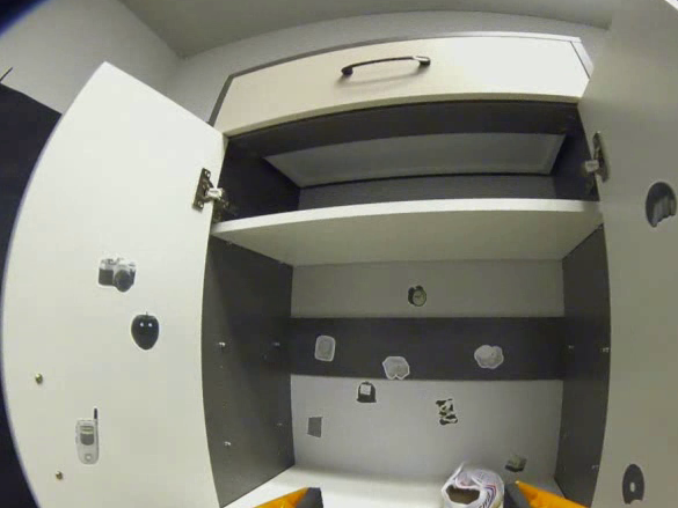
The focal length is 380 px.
Prompt: Along the viewing direction, how far away is the point at column 228, row 315?
A: 52 cm B: 30 cm
Response: A

Prompt: Seen from the camera, which is farther off, the point at column 146, row 366 or the point at column 174, row 307?
A: the point at column 146, row 366 B: the point at column 174, row 307
Response: B

Prompt: Estimate depth: the point at column 233, row 406.
A: 257 cm B: 49 cm C: 85 cm D: 148 cm
Response: B

Prompt: What's the length of the vector from the point at column 146, row 366 to the point at column 488, row 442?
A: 83 cm B: 125 cm C: 188 cm D: 55 cm
Response: D

Prompt: how far away is the point at column 488, row 442 from the camera in this shot
A: 25 cm B: 52 cm
Response: B

